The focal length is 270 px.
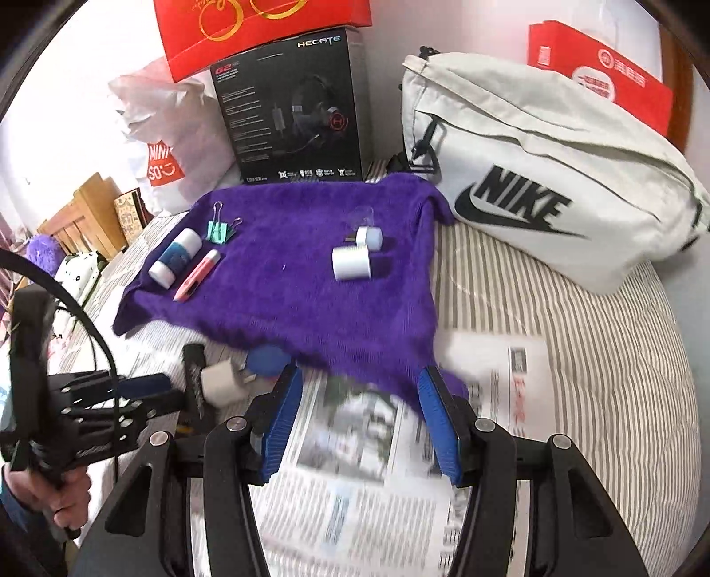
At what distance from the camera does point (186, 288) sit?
10.00 inches

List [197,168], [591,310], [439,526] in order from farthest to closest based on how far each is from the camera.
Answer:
[197,168]
[591,310]
[439,526]

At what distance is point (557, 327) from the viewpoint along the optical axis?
0.20m

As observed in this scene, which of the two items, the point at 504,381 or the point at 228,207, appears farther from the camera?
the point at 228,207

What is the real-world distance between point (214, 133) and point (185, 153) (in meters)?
0.06

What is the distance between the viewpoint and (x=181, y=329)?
0.24 m

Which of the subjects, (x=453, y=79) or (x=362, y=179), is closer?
(x=453, y=79)

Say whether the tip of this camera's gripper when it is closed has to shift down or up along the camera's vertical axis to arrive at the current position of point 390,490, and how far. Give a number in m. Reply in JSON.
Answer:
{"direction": "down", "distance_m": 0.083}

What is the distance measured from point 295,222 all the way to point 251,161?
0.17 metres

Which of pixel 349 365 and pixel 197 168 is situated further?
pixel 197 168

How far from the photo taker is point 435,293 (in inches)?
9.33

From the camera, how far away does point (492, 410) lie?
0.16 meters

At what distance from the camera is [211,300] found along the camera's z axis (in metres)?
0.25

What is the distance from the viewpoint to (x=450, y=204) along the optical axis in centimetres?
27.3

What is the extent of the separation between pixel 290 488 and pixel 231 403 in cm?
7.9

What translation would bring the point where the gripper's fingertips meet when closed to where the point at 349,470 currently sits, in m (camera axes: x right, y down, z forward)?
(-0.008, 0.073, 0.025)

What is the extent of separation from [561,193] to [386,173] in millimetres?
274

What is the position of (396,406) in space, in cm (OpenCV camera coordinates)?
(2.4, 7.2, 17.9)

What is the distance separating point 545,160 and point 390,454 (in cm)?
26.9

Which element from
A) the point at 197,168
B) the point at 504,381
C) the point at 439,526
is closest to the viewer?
the point at 439,526

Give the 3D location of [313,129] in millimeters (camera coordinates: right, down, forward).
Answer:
(-66, -238, 318)

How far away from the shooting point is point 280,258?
0.28 metres

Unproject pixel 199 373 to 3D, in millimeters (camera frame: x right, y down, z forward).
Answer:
(-128, 57, 185)

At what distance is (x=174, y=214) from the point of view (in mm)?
405

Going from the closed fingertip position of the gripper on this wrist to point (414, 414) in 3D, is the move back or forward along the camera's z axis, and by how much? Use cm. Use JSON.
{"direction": "forward", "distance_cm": 4.4}

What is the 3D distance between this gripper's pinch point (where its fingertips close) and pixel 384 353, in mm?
38

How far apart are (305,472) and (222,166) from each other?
44.8cm
